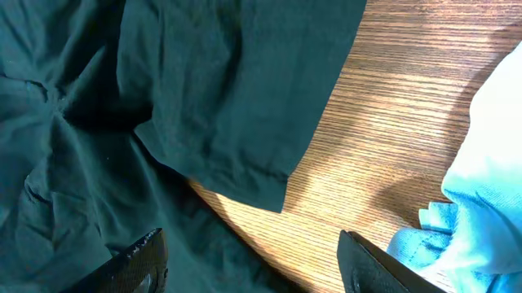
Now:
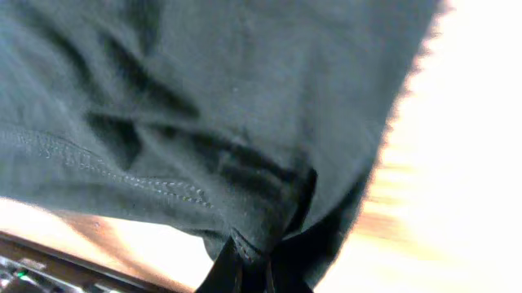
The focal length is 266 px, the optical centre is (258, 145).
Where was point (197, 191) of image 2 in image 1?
out of view
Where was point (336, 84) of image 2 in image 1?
out of view
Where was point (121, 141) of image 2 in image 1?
out of view
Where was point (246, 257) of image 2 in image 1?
on the gripper
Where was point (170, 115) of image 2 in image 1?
out of view
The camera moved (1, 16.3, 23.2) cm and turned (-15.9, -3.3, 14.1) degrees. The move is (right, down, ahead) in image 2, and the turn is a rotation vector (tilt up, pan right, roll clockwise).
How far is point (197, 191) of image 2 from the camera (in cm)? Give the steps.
Match in image 1: out of view, so can't triangulate
Depth by eye ≈ 13.1 cm
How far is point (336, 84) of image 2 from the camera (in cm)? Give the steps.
Match in image 1: out of view, so can't triangulate
Depth by eye ≈ 8.2 cm
